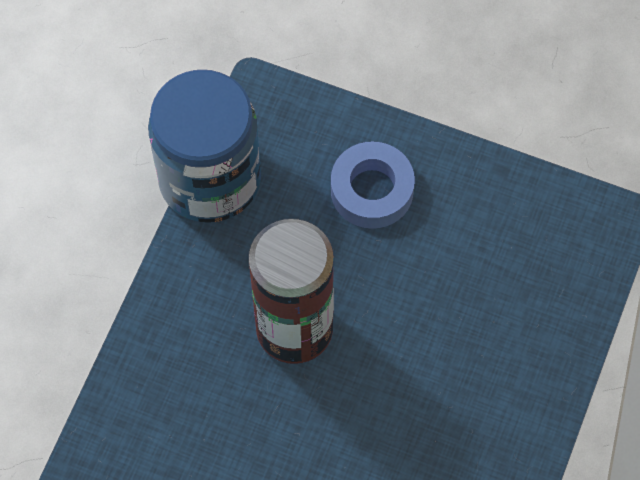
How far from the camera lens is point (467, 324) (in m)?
1.308

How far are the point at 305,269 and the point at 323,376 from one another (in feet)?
0.448

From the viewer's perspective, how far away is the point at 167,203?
4.387 ft

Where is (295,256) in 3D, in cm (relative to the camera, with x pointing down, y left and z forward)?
(1.0, 1.5, 118.4)

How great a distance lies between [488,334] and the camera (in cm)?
130.5

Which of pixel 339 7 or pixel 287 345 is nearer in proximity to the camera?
pixel 287 345

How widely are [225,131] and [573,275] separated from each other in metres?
0.268

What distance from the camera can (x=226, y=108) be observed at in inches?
49.55

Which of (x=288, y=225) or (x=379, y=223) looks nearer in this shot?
(x=288, y=225)

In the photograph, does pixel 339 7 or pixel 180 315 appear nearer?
pixel 180 315

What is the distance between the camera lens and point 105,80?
1.384 metres

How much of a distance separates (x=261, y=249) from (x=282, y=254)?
0.045 ft

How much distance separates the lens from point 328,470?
1.268 m

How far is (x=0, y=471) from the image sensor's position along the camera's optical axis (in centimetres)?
126.9

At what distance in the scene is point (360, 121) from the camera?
1370mm

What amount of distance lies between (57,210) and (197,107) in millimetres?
151

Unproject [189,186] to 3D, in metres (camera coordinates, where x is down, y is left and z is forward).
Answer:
(-0.036, 0.088, 1.280)
